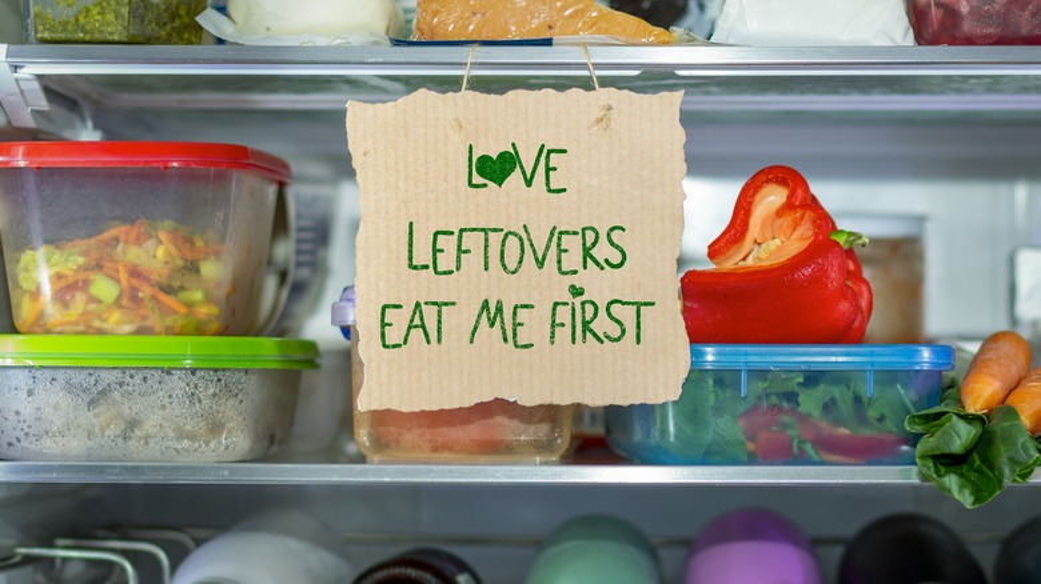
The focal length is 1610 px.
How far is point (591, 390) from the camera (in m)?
0.85
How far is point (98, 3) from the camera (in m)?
0.91
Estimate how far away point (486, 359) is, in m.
0.85
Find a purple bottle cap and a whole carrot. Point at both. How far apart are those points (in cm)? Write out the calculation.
Purple bottle cap: at (752, 530), depth: about 98.5 cm
Whole carrot: at (994, 371), depth: about 90.0 cm
Gap in the image plane: about 16.0 cm
Depth gap = 98.5 - 90.0 = 8.5 cm
Total distance = sqrt(gap in the image plane^2 + depth gap^2) = sqrt(16.0^2 + 8.5^2) = 18.1 cm
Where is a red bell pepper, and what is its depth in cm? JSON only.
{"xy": [778, 272], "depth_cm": 88.2}
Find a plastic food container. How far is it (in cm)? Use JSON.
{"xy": [788, 406], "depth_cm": 87.8}
